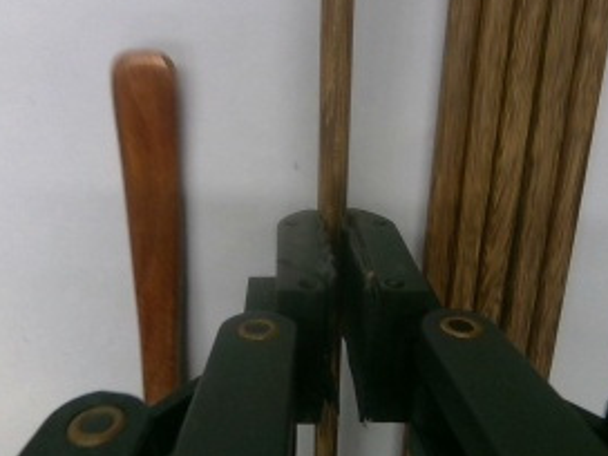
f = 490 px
Q1. Depth reading at point column 30, row 276? [centimetres]
A1. 12.7 centimeters

Q2. If you stretched a string from point column 103, row 70 straight to point column 30, row 276, how long would it be? [centimetres]
A2. 5.8 centimeters

Q3. At what distance from the camera does point column 130, row 291 appear? [centimetres]
A3. 12.6 centimeters

Q4. Find the distance between point column 45, row 358 and the camera. [centimetres]
A4. 13.0 centimeters

Q5. Point column 606, row 191 is less than 6 centimeters from camera, true? Reply YES or NO.
A5. NO

Q6. Need depth of point column 103, row 70 from the camera. [centimetres]
A6. 11.9 centimeters

Q7. Find the distance between point column 439, row 50 and the camera. [centimetres]
A7. 11.4 centimeters

